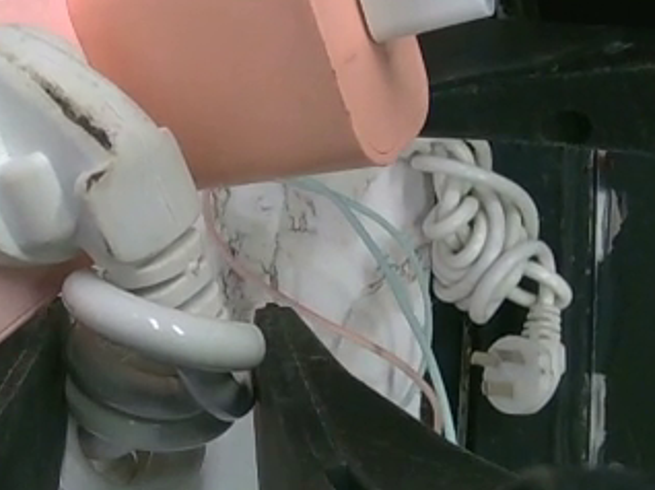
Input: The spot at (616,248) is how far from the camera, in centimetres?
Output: Close to 44.8 cm.
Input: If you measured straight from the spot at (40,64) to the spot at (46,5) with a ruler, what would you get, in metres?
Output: Roughly 0.019 m.
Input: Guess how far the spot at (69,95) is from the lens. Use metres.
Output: Maybe 0.105 m.
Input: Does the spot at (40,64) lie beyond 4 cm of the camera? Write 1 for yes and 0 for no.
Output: 1
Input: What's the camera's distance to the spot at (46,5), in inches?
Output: About 4.7 in.
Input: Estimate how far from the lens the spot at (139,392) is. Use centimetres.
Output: The camera is 12.7 cm from the spot at (139,392).
